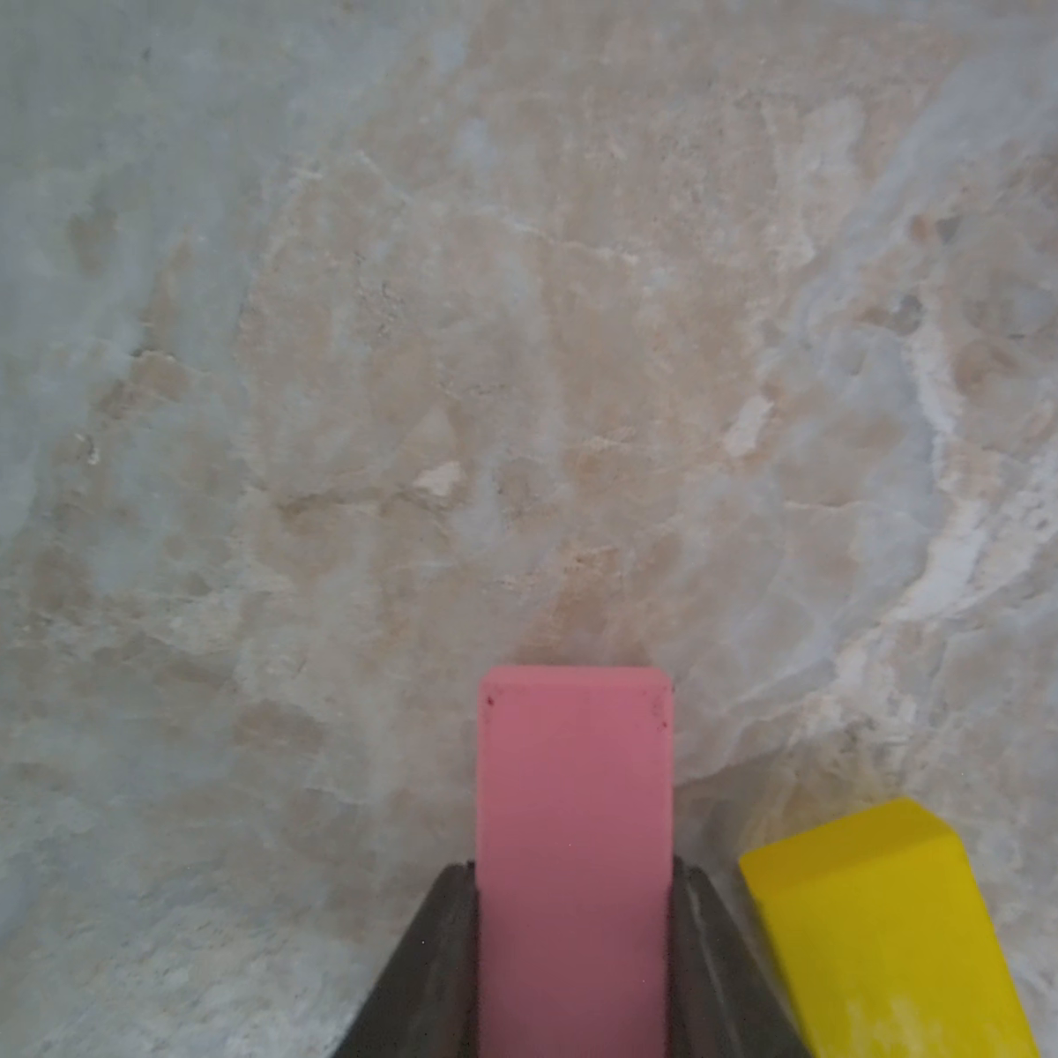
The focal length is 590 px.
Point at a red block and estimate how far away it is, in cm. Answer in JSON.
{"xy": [577, 743], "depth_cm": 8.4}
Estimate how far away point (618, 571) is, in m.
0.100
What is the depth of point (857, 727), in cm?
9.8
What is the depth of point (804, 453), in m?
0.099
